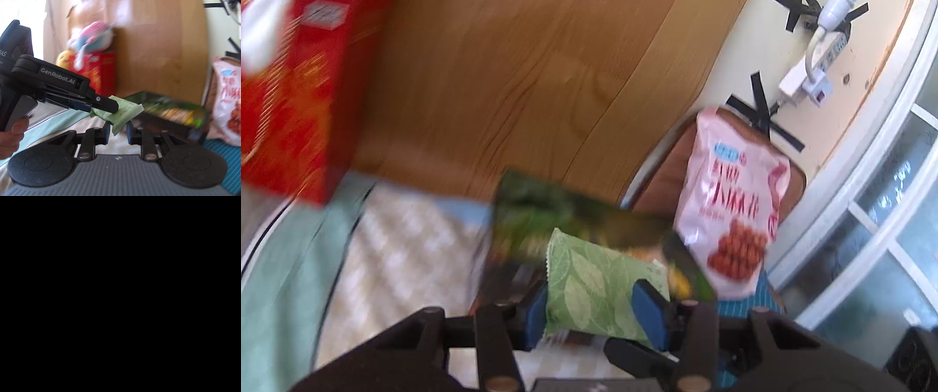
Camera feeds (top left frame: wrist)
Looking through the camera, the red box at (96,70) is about 40.3 cm away.
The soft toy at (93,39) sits 33.8 cm from the camera.
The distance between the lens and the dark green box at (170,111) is 20.8 cm.
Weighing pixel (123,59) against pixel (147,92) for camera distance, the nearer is pixel (147,92).
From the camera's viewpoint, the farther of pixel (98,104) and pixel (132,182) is pixel (98,104).
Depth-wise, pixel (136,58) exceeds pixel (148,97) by 7.4 cm.
